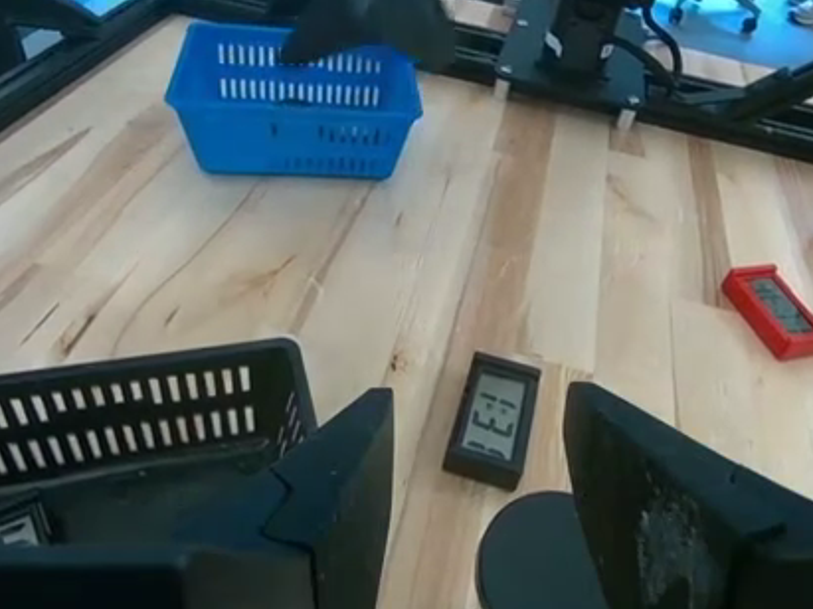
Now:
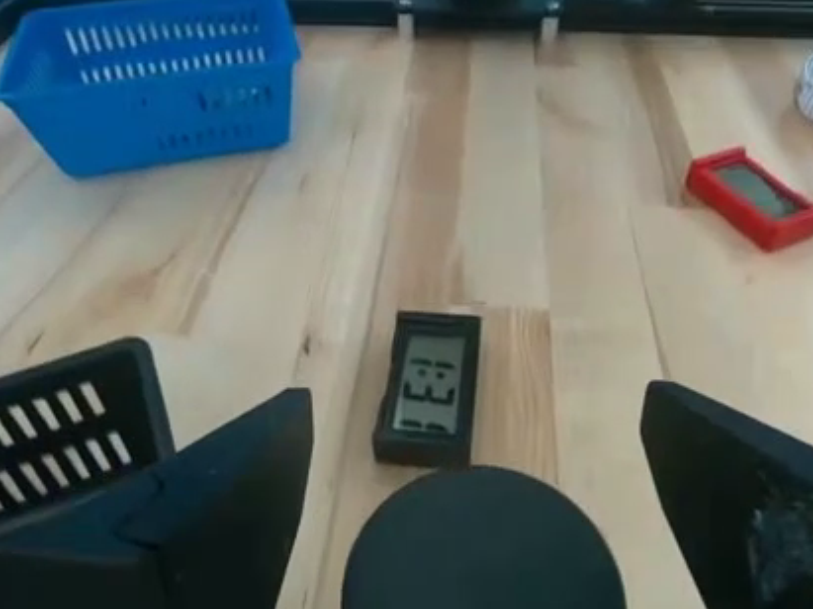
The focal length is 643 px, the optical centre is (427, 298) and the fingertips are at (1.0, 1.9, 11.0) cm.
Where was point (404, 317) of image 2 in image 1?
[479, 357]
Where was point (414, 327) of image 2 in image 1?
[486, 367]
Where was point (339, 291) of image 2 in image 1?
[424, 321]
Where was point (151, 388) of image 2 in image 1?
[302, 385]
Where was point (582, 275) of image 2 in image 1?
[624, 350]
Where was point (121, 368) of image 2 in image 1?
[273, 361]
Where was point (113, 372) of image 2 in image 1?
[265, 362]
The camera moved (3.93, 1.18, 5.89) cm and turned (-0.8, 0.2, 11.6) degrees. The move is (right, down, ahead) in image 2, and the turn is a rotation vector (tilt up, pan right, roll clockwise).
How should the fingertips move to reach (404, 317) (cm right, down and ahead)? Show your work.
Match in image 1: (479, 357)
Lens distortion: small
Corrected for the turn = (479, 357) rotated by (0.8, -0.2, -11.6) degrees = (487, 337)
Shift in x = 487 - 404 = 83 px
Pixels from centre = 487 - 427 = 60 px
Depth = (focal length * move right - pixels from centre * move ahead) / shift = (643 * 3.93 - 60 * 5.89) / 83 = (2526.99 - 353.4) / 83 = 2173.59 / 83 = 26.2 cm
Right of the camera = (x - centre x) * depth / focal length = (404 - 427) * 26.2 / 643 = -0.9 cm
Down from the camera = (y - centre y) * depth / focal length = (317 - 298) * 26.2 / 643 = 0.8 cm
Offset = (right, down, depth) - fingertips = (-0.9, 0.8, 26.2) - (1.0, 1.9, 11.0) = (-1.9, -1.1, 15.2) cm
Would the fingertips close on that exact spot? no
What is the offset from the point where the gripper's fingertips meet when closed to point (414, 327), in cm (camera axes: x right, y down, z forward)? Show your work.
Match in image 1: (486, 367)
Lens distortion: small
Corrected for the turn = (486, 367) rotated by (0.8, -0.2, -11.6) degrees = (495, 345)
Shift in x = 495 - 414 = 81 px
Pixels from centre = 495 - 427 = 68 px
Depth = (focal length * move right - pixels from centre * move ahead) / shift = (643 * 3.93 - 68 * 5.89) / 81 = (2526.99 - 400.52) / 81 = 2126.47 / 81 = 26.3 cm
Right of the camera = (x - centre x) * depth / focal length = (414 - 427) * 26.3 / 643 = -0.5 cm
Down from the camera = (y - centre y) * depth / focal length = (327 - 298) * 26.3 / 643 = 1.2 cm
Offset = (right, down, depth) - fingertips = (-0.5, 1.2, 26.3) - (1.0, 1.9, 11.0) = (-1.5, -0.7, 15.3) cm
Would the fingertips close on that exact spot? no
